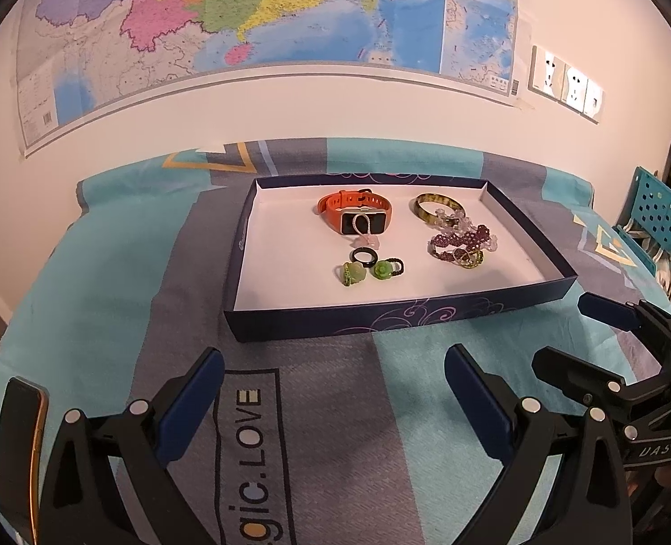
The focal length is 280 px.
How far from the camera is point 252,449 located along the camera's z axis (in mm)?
120

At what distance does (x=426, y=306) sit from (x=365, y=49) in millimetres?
331

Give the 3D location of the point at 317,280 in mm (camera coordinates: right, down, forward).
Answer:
(-14, 6, 212)

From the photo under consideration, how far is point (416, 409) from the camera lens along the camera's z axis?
0.465 feet

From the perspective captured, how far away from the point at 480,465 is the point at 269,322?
15.3 cm

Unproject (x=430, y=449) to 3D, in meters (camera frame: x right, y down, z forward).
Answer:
(0.052, 0.098, 0.123)

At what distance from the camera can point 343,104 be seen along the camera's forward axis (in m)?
0.326

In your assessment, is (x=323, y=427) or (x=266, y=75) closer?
(x=323, y=427)

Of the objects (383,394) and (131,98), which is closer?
(383,394)

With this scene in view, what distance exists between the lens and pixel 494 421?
6.5cm

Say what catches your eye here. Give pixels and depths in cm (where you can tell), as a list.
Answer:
- orange smartwatch (354, 204)
- green-brown bangle (434, 204)
- black ring (365, 256)
- phone (18, 452)
- teal chair (658, 210)
- dark blue tray (376, 327): 17.5 cm

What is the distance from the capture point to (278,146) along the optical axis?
1.117ft

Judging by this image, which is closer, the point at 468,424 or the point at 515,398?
the point at 515,398

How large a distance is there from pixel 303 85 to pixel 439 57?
199 mm

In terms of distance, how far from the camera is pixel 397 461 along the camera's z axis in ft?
0.390

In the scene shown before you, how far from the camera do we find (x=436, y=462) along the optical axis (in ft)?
0.382

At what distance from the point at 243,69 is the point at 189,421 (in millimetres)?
380

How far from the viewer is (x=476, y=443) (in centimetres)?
12.2
